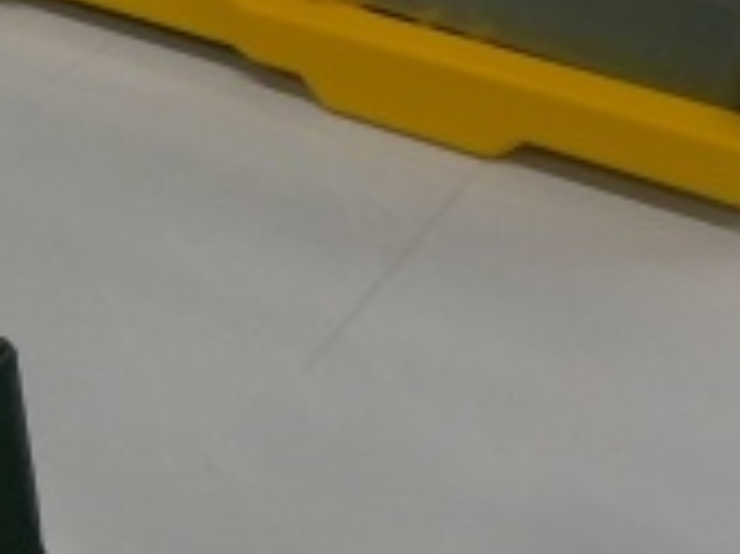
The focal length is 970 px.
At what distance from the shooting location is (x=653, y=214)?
0.238 m

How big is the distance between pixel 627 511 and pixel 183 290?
0.103 m

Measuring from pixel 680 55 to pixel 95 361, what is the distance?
0.486ft

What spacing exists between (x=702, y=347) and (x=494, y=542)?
0.071 meters

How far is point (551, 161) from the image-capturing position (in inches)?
10.01

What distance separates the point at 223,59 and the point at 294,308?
112 mm

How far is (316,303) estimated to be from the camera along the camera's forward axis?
0.207 metres

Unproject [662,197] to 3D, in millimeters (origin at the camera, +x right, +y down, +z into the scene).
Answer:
(75, -20, 243)

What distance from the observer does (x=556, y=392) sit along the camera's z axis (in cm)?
18.9

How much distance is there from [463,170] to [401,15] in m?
0.044

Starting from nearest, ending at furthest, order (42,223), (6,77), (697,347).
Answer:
(697,347), (42,223), (6,77)

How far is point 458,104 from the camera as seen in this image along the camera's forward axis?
9.71 inches

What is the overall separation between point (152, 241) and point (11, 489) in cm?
14.1

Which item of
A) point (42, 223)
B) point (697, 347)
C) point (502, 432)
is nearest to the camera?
point (502, 432)

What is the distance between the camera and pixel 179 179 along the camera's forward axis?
0.241 metres

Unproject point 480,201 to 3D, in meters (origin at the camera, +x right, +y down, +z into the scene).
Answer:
(0.028, -0.018, 0.239)

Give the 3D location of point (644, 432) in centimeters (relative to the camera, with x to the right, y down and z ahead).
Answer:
(5.3, 3.0, 18.2)

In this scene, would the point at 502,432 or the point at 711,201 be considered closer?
the point at 502,432

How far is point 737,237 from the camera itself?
23.1 centimetres

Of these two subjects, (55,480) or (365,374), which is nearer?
(55,480)

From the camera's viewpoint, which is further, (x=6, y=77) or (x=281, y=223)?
(x=6, y=77)

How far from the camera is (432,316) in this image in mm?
205

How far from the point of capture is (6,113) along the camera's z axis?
0.261 meters
